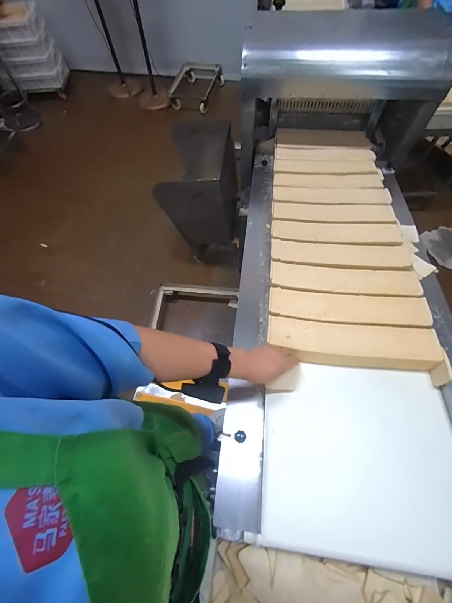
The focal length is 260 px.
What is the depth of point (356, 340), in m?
0.554
